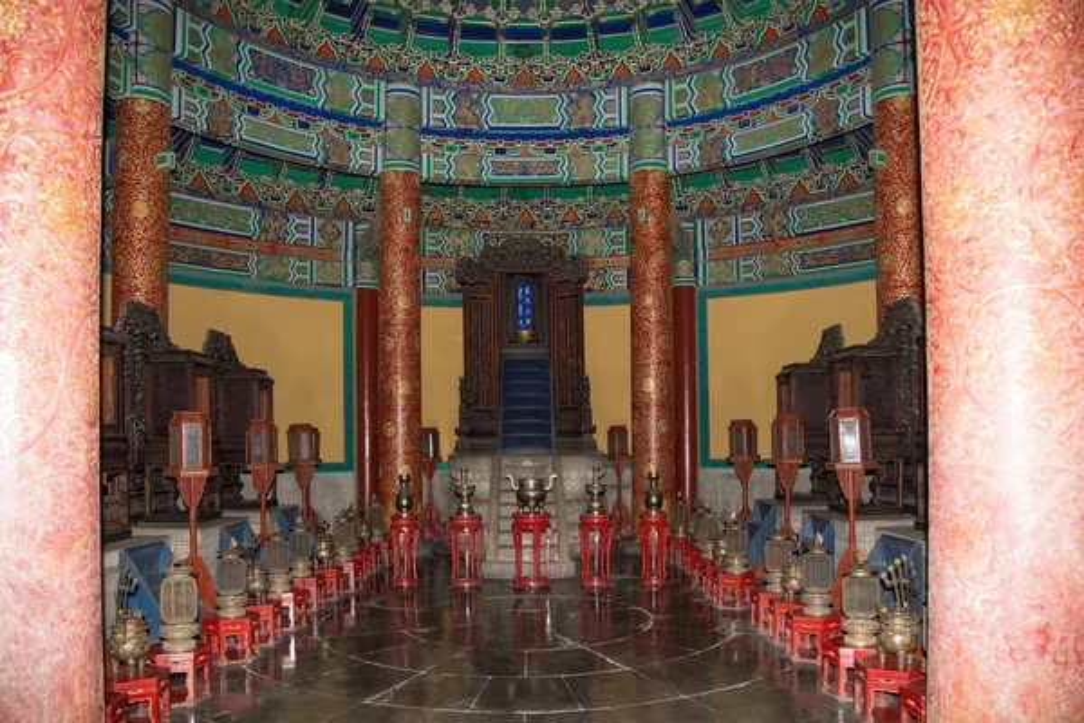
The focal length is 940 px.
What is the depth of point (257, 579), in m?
6.484
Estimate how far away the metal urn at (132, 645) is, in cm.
453.5
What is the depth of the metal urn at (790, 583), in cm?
622.3
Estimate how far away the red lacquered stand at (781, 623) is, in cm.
631.8
